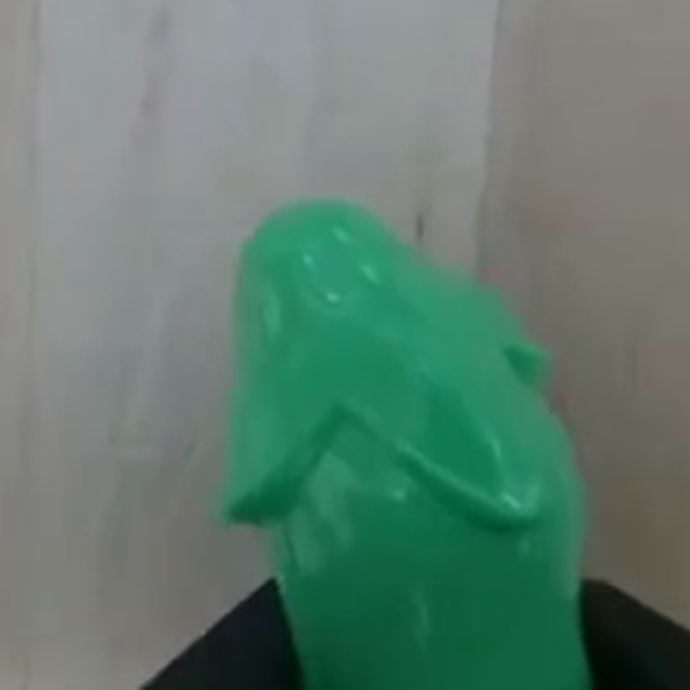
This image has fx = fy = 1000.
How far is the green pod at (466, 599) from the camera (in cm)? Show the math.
Actual span ≈ 2.6 cm
Endpoints: (282, 609), (579, 594)
Span in the image = sqrt((579 - 282)^2 + (609 - 594)^2) = 297 px
Distance = focal length * actual span / span in the image = 1000 * 2.6 / 297 = 8.8 cm
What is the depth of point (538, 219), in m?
0.103
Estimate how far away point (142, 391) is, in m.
0.106
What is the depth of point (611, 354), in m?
0.106
